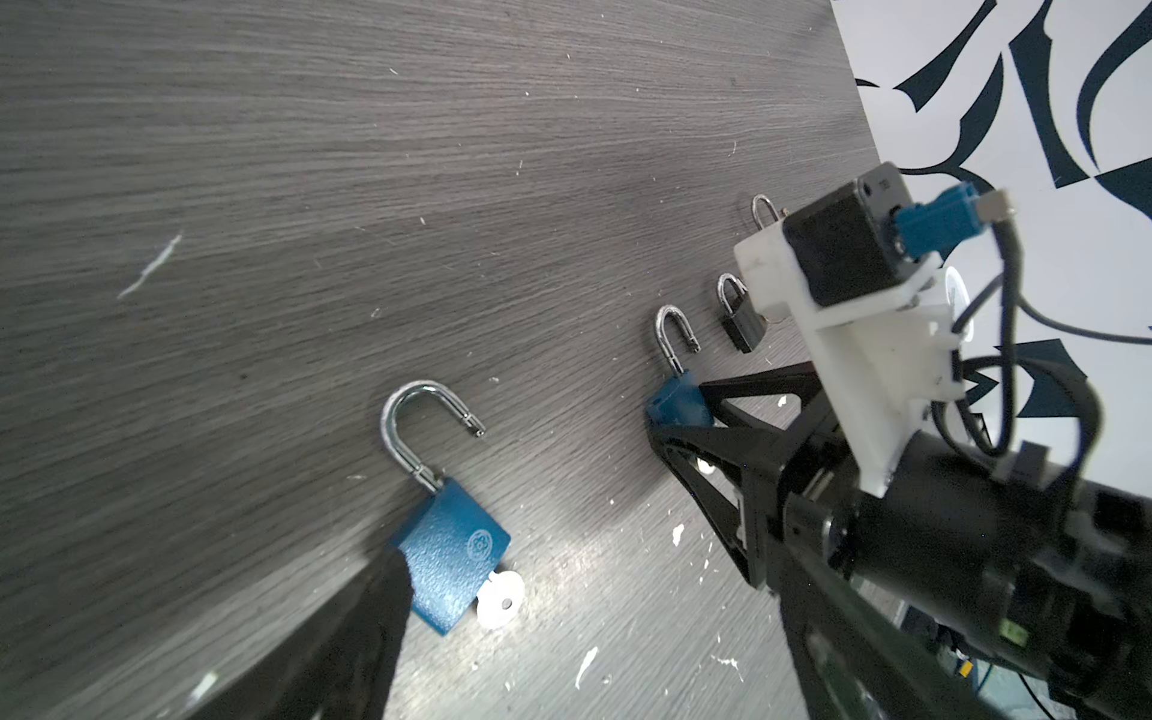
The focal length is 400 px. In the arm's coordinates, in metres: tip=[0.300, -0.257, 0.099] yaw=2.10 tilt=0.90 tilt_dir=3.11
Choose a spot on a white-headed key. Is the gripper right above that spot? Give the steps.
White-headed key: pixel (500, 599)
Where the gripper would land: (479, 533)
Gap right in the image ≈ 0.012 m
Gap up in the image ≈ -0.025 m
Image right, in the arm's axes = (cos(yaw), sin(yaw)) = (cos(2.10), sin(2.10)) = (-0.505, 0.863)
Image up, in the arm's axes = (-sin(yaw), cos(yaw)) = (-0.863, -0.505)
Move = gap right * image right + gap up * image up = 0.012 * (-0.505, 0.863) + (-0.025) * (-0.863, -0.505) = (0.016, 0.023) m
Goal = tip + move = (0.300, -0.257) + (0.016, 0.023) = (0.316, -0.234) m
Distance to move = sqrt(0.016^2 + 0.023^2) = 0.028 m
Lined up (within 0.02 m)? 0.028 >= 0.02, so no
